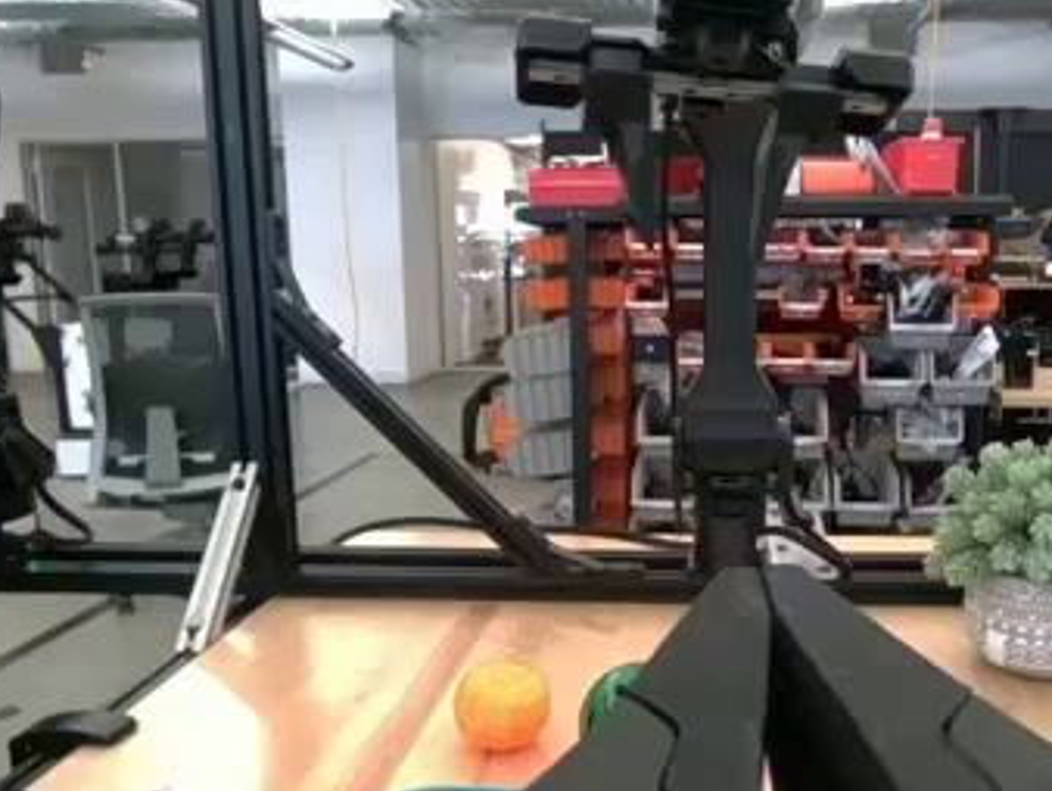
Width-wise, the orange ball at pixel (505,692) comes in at 49 millimeters.
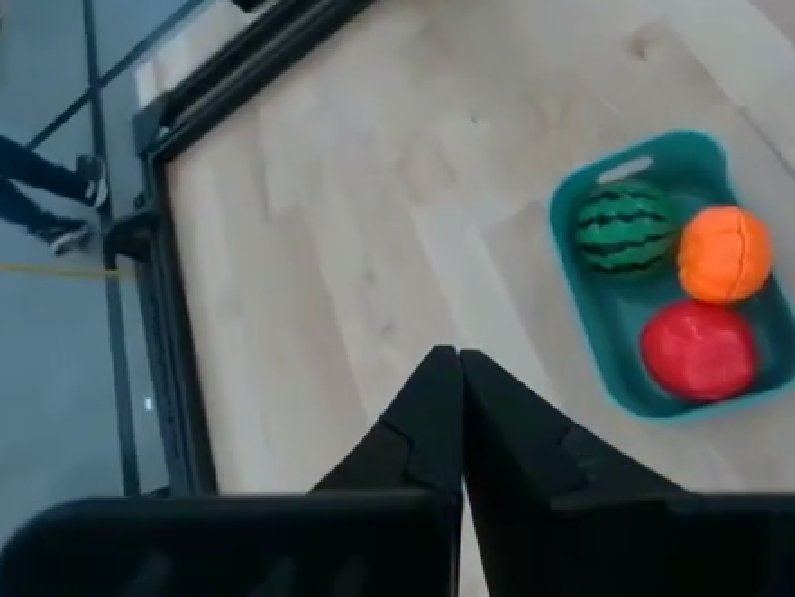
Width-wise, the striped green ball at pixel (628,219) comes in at 56 millimeters.
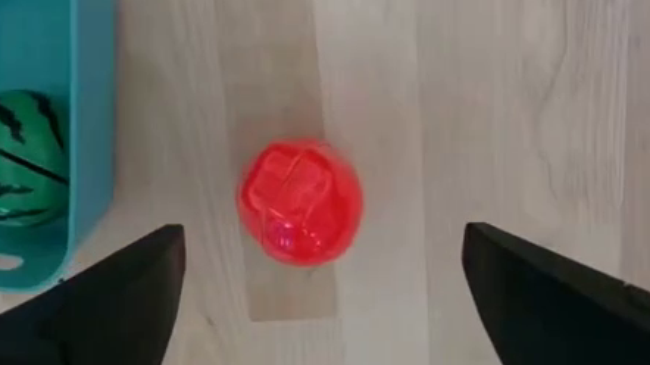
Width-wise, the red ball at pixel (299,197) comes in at 53 millimeters.
